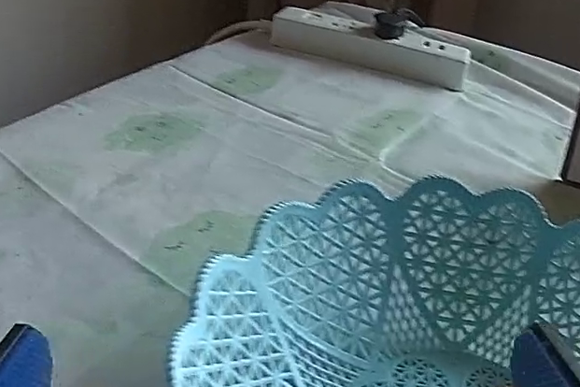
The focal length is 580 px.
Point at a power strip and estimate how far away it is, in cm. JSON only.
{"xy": [305, 31], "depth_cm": 52.4}
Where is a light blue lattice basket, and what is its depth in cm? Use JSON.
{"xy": [336, 356], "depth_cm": 22.6}
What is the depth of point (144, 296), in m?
0.253
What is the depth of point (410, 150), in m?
0.394
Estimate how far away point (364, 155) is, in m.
0.377
